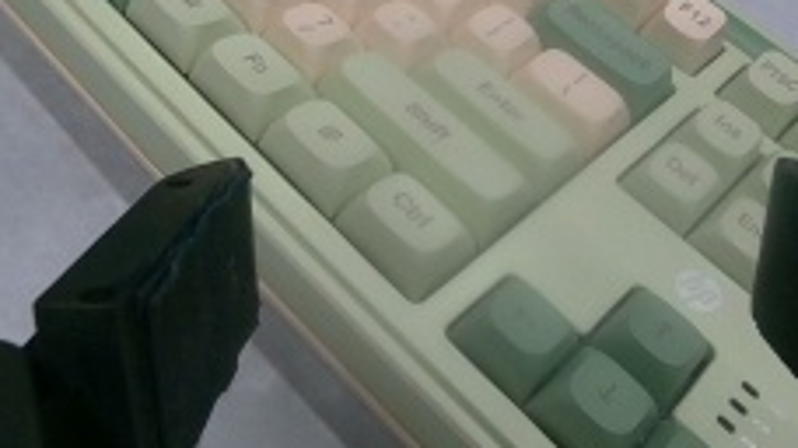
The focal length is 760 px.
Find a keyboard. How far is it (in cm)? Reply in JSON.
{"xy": [330, 1], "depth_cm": 18.1}
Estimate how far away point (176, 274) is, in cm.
7.3
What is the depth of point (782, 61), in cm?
19.4
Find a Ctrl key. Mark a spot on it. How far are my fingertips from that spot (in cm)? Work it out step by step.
Where the fingertips would meet: at (506, 229), depth ≈ 11.2 cm
Ctrl key: at (400, 222), depth ≈ 14.3 cm
Forward = object depth - fingertip depth = 14.3 - 11.2 = 3.1 cm
Right of the fingertips ≈ -1.7 cm
Down from the fingertips ≈ 0.0 cm
Distance = √(forward² + right² + down²) = √(3.1² + (-1.7)² + 0.0²) = 3.5 cm
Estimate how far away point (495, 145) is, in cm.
16.4
